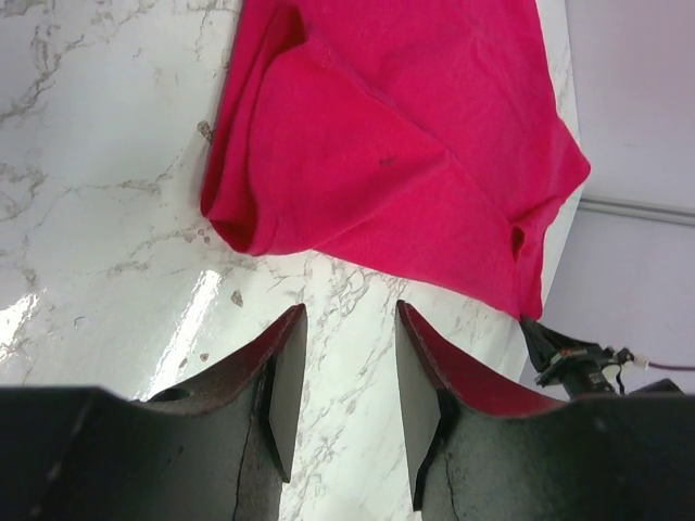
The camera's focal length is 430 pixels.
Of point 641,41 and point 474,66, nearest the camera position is point 474,66.
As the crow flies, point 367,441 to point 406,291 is 0.139 m.
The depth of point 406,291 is 0.370 m.
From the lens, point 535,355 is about 0.635 m away.
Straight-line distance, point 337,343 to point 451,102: 0.217 m.
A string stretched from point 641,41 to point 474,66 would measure 0.333 m.
